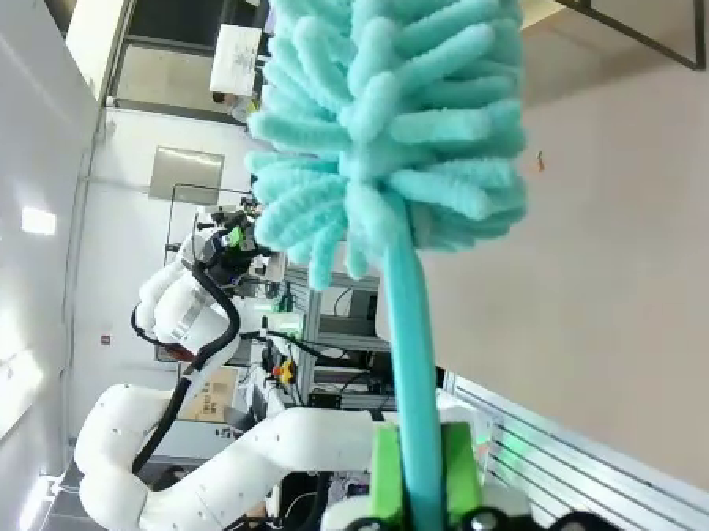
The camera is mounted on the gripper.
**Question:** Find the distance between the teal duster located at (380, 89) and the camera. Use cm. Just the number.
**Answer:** 12.5

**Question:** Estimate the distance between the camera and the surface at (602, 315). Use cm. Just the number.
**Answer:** 55.8

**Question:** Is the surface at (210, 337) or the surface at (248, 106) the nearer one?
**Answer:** surface at (210, 337)

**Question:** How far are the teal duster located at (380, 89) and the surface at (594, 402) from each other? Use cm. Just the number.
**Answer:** 52.8

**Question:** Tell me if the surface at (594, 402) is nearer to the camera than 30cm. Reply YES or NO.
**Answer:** NO.

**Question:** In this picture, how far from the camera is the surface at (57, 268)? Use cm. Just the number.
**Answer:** 498.8

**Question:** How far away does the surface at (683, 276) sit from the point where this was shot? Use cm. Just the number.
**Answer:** 45.8

